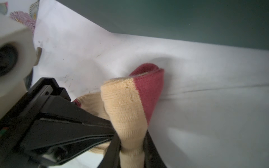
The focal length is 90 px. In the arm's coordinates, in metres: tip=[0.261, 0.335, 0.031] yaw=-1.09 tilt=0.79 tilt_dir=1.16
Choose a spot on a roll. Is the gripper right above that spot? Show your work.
Roll: pixel (128, 105)
Going straight down, the gripper lands at: (138, 126)
Gap right in the picture ~ 0.012 m, after correcting for the viewing angle (in raw pixels, the point is left of the landing spot)
Gap up in the picture ~ 0.029 m
Picture right, in the arm's axes = (cos(yaw), sin(yaw)) = (cos(-1.09), sin(-1.09)) = (0.462, -0.887)
Picture up, in the arm's axes = (-sin(yaw), cos(yaw)) = (0.887, 0.462)
Move = gap right * picture right + gap up * picture up = 0.012 * (0.462, -0.887) + 0.029 * (0.887, 0.462) = (0.031, 0.003) m
Target = tip + move = (0.261, 0.335) + (0.031, 0.003) = (0.292, 0.338) m
Length of the move = sqrt(0.031**2 + 0.003**2) = 0.031 m
Lined up (within 0.02 m)? 0.031 >= 0.02, so no
